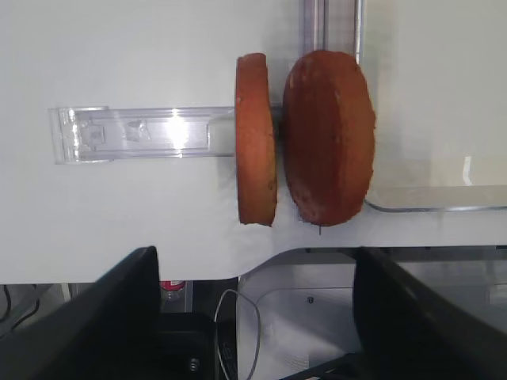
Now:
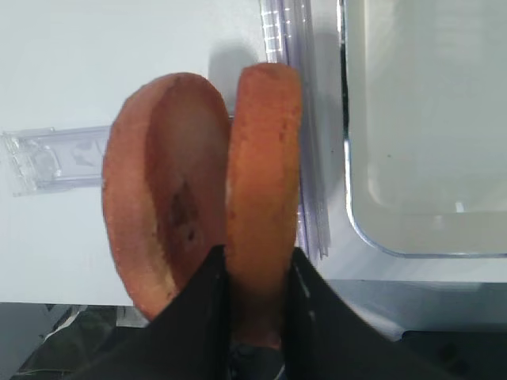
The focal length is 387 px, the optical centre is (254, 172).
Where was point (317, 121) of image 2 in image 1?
hidden
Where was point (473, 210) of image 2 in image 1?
[426, 185]
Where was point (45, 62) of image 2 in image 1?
[117, 51]
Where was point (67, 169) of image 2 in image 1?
[112, 143]
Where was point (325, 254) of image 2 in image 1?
hidden
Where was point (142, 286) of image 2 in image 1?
[254, 173]
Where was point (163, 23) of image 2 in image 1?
[224, 32]
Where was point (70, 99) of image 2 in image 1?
[132, 82]
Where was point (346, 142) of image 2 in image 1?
hidden
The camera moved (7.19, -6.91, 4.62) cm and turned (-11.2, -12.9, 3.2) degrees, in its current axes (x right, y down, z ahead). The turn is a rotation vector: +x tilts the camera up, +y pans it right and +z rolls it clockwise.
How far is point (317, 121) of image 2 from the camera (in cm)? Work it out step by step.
In image 1: hidden, so can't triangulate
Depth by eye ≈ 18.9 cm
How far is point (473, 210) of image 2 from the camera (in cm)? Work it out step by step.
In image 1: (426, 185)
Lens distortion: small
Corrected for the turn = (426, 185) rotated by (11.2, 12.9, -3.2) degrees = (547, 91)
Disparity in y = 91 - 210 = -119 px
Pixels from centre = 91 - 172 = -81 px
Depth = (focal length * move down - pixels from centre * move ahead) / disparity = (387 * (-6.91) - (-81) * 4.62) / (-119) = (-2674.17 - (-374.22)) / (-119) = -2299.95 / (-119) = 19.3 cm
